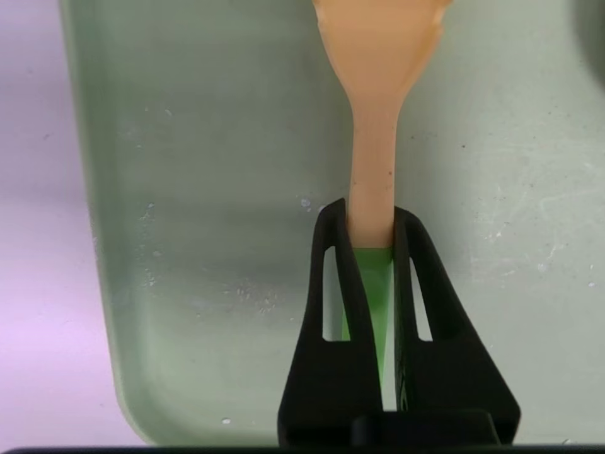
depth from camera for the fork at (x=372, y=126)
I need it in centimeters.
roughly 12.6 centimetres

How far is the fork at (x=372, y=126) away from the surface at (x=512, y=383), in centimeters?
roughly 10.7 centimetres

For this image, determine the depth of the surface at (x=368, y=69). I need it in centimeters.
roughly 12.1 centimetres

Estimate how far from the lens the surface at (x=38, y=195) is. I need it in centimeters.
roughly 14.2 centimetres

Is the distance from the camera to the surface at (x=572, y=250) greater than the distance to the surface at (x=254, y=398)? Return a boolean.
false

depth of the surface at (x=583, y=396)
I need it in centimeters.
roughly 14.3 centimetres

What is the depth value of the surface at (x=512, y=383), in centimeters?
roughly 14.4 centimetres

